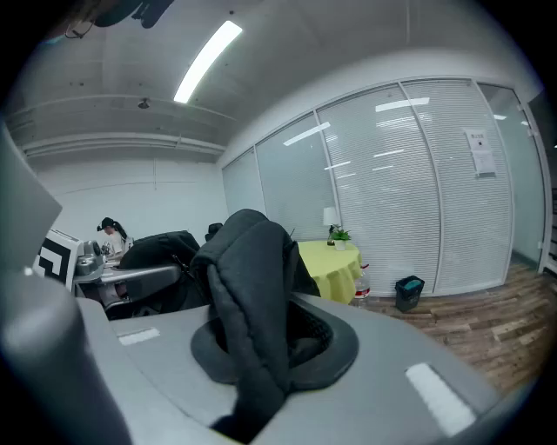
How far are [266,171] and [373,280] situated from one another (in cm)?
212.3

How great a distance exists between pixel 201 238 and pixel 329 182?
255.9 centimetres

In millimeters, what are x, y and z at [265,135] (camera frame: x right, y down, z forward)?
(-210, -1419, 1890)

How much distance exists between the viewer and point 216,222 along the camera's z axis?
107.18 inches

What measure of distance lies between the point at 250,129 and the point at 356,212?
7.404 ft

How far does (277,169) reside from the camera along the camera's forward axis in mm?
1891

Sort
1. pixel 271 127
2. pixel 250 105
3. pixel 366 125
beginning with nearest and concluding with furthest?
pixel 366 125, pixel 271 127, pixel 250 105

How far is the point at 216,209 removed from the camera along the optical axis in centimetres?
274.4

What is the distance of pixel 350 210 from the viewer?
138.1 cm

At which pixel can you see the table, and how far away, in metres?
[328,261], 0.906 metres

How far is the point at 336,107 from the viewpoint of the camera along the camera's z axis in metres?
1.236

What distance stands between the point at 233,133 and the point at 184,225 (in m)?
2.131

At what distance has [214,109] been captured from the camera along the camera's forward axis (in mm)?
2066

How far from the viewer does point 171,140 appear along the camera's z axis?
64.33 inches

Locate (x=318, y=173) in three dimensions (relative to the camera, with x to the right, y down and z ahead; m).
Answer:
(0.487, -0.615, 1.539)

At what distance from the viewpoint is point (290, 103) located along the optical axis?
1567mm

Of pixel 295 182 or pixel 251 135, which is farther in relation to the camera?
pixel 251 135

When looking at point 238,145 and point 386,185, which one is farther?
point 238,145
